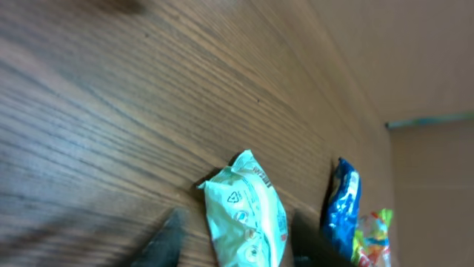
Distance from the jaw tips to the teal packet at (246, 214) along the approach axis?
~75 mm
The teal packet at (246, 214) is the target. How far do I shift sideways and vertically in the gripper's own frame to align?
right: 9 mm and down: 67 mm
